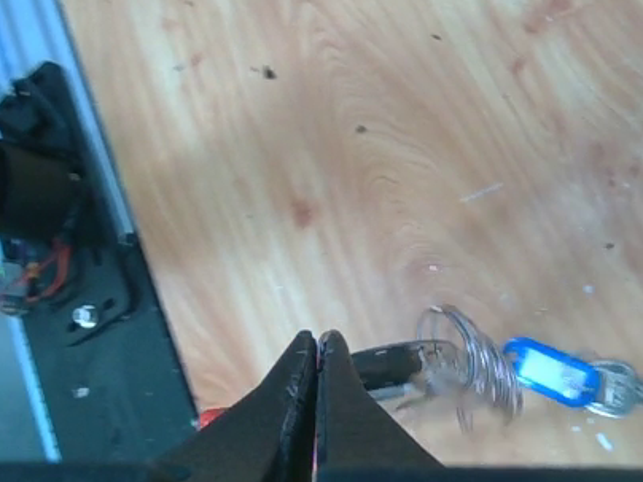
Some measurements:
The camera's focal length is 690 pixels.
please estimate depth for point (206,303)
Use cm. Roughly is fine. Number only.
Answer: 42
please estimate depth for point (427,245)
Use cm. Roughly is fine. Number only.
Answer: 36
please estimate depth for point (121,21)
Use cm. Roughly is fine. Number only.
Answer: 48
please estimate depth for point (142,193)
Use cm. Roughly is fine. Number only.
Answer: 46
